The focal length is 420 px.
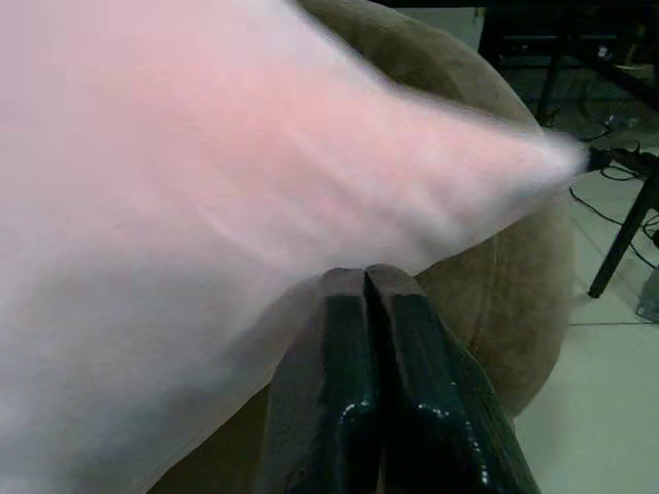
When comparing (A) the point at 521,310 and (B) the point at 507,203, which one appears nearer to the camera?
(B) the point at 507,203

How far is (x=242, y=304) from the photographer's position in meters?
0.098

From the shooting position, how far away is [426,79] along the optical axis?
0.405m

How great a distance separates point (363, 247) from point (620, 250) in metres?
1.001

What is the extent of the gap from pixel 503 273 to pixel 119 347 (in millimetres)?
294

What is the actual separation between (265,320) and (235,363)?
1.3 cm

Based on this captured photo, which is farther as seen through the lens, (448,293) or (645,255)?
(645,255)

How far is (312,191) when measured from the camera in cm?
10.4

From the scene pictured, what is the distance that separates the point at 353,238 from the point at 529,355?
280mm

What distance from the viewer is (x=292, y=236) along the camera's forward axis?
0.102 metres

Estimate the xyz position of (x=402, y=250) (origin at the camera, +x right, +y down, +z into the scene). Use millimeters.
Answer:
(19, 2, 113)

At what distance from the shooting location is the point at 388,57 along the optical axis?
1.451ft

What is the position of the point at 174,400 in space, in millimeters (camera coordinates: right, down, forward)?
(-37, 37, 96)

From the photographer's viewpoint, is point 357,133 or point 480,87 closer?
point 357,133

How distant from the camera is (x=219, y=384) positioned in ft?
0.328

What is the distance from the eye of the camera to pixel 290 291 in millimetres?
101

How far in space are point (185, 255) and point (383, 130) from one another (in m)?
0.059

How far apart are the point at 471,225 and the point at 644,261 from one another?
4.025 ft

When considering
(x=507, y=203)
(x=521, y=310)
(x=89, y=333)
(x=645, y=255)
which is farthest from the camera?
(x=645, y=255)

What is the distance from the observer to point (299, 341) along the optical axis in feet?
0.230

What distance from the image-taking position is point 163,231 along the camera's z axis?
94 millimetres

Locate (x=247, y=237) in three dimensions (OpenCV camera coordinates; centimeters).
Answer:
(-2.0, -0.1, 9.8)

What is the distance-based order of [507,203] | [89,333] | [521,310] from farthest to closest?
[521,310]
[507,203]
[89,333]
